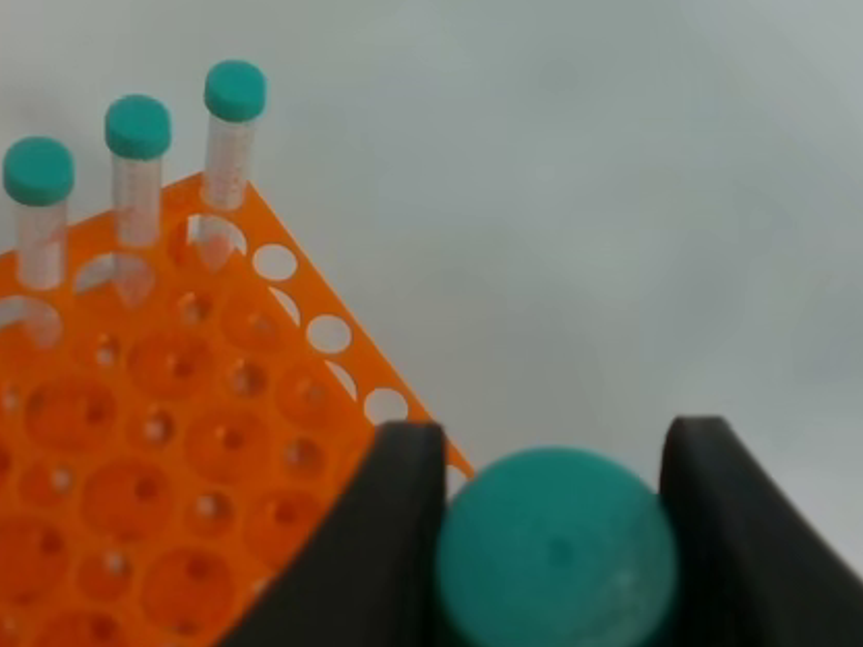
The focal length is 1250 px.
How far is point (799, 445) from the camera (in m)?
0.50
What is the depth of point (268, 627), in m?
0.09
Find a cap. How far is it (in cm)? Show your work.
Position in the image: (555, 569)
Opposite edges: (435, 570), (675, 570)
Size in the image = 675 - 435 = 240 px
Physical size ≈ 2.0 cm
Depth = focal length * physical size / size in the image = 1250 * 2.0 / 240 = 10.4 cm
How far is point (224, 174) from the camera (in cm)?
44.2
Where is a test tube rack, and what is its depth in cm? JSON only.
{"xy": [32, 557], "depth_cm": 37.9}
